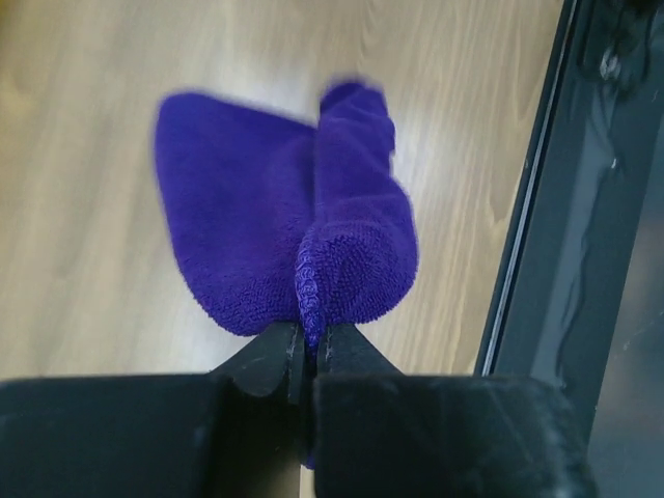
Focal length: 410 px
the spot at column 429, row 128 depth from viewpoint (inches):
15.5
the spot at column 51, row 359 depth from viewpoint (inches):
13.6
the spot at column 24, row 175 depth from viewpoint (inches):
13.3
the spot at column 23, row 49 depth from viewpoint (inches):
13.3
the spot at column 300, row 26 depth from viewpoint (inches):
14.7
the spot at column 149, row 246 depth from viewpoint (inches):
14.0
